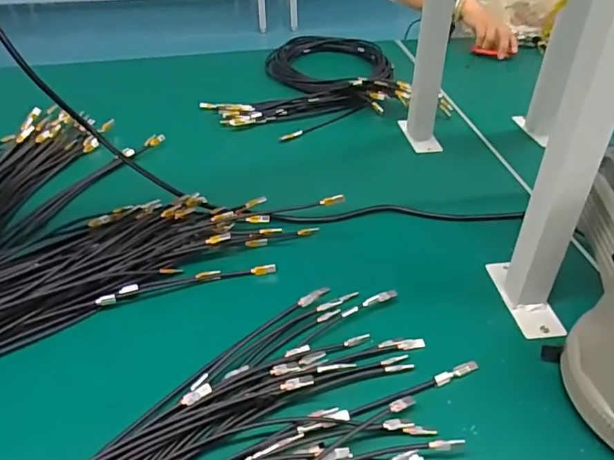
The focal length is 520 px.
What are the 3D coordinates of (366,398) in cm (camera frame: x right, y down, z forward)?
(4.7, 13.2, 40.9)

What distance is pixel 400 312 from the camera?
481 mm

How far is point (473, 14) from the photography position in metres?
1.03

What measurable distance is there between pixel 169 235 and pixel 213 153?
0.746 feet

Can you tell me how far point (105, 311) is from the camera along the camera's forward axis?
1.610 ft

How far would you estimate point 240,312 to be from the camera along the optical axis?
0.52m

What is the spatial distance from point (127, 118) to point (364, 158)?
372 mm

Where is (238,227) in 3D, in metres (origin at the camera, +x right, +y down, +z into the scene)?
(-0.075, -0.003, 0.576)

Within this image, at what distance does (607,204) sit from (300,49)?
71.7 cm

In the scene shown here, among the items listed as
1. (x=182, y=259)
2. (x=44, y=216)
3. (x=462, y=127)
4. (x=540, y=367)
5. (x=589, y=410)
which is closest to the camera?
(x=589, y=410)

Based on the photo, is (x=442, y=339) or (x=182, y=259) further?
(x=182, y=259)

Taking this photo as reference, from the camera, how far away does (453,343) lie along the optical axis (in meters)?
0.46

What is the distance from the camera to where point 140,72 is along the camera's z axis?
3.525 ft

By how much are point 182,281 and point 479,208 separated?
0.34 metres

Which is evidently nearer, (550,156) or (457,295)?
(550,156)

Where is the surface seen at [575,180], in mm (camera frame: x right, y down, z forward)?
(206, -38, 398)

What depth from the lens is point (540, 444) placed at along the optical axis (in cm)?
38.2

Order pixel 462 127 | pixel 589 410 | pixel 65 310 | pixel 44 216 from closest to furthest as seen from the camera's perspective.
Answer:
pixel 589 410 < pixel 65 310 < pixel 44 216 < pixel 462 127

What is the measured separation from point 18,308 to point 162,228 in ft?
0.49

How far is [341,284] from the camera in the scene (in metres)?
0.52

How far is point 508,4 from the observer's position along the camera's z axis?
1.15 metres

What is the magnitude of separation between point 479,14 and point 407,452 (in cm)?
90.7

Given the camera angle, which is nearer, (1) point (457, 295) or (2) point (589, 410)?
(2) point (589, 410)
